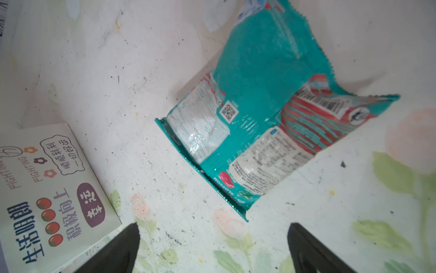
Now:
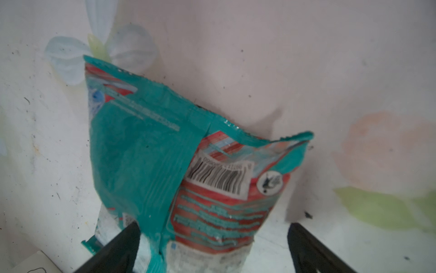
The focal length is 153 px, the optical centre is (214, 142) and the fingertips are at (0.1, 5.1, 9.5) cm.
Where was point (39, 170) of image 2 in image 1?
[108, 48]
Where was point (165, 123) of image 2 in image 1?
[293, 48]
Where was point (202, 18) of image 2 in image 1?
out of view
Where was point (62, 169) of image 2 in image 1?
[137, 56]
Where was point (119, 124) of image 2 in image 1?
[267, 30]
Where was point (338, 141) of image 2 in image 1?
[398, 119]
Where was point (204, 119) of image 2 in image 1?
[318, 60]
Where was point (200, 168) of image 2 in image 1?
[303, 93]
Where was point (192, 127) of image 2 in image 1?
[307, 63]
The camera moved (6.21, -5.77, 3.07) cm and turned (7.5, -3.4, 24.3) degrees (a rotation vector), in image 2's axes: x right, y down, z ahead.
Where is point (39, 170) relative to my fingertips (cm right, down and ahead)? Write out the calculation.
Match in image 1: (108, 48)
Lens distortion: small
Without the rotation = (108, 48) rotated by (-7.5, 3.4, -24.3) degrees = (103, 121)
Disparity in x = 103 - 39 = 64 px
Pixels from centre = 103 - 214 = -111 px
Depth = (focal length * move right - pixels from centre * move ahead) / disparity = (153 * 6.21 - (-111) * 3.07) / 64 = (950.13 - (-340.77)) / 64 = 1290.9 / 64 = 20.2 cm
Right of the camera: about -23.2 cm
Down from the camera: about 3.4 cm
From the fingertips = (right, down, depth) - fingertips = (-23.2, 3.4, 20.2) - (0.1, 5.1, 9.5) = (-23.3, -1.7, 10.7) cm
Between the fingers? no
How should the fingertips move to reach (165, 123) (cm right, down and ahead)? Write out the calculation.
Match in image 1: (293, 48)
Lens distortion: small
Without the rotation = (293, 48) rotated by (-7.5, 3.4, -24.3) degrees = (258, 48)
Disparity in x = 258 - 165 = 93 px
Pixels from centre = 258 - 214 = 44 px
Depth = (focal length * move right - pixels from centre * move ahead) / disparity = (153 * 6.21 - 44 * 3.07) / 93 = (950.13 - 135.08) / 93 = 815.05 / 93 = 8.8 cm
Right of the camera = (x - centre x) * depth / focal length = (165 - 214) * 8.8 / 153 = -2.8 cm
Down from the camera = (y - centre y) * depth / focal length = (123 - 142) * 8.8 / 153 = -1.1 cm
From the fingertips = (right, down, depth) - fingertips = (-2.8, -1.1, 8.8) - (0.1, 5.1, 9.5) = (-2.9, -6.2, -0.7) cm
Between the fingers? no
